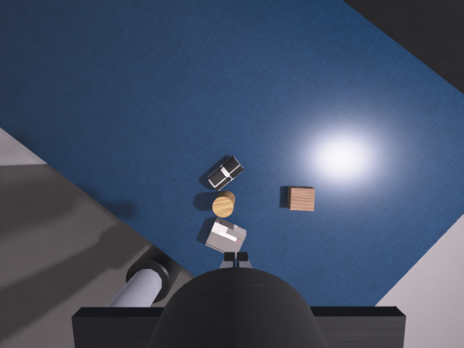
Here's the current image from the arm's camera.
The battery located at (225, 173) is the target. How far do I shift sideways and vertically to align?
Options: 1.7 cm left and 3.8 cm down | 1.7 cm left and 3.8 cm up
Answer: 1.7 cm left and 3.8 cm up
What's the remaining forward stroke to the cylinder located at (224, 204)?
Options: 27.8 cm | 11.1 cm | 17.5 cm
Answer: 17.5 cm
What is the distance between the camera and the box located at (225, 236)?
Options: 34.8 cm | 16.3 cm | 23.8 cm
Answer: 34.8 cm
